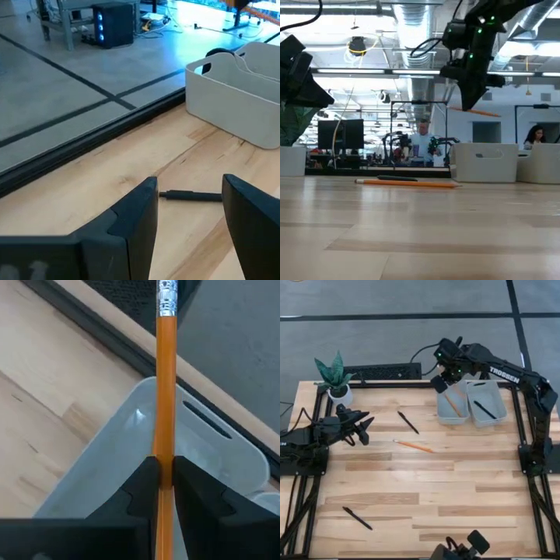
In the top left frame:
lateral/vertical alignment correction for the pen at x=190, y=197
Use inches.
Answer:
right 0.7 inches and down 4.2 inches
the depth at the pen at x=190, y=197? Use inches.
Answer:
11.7 inches
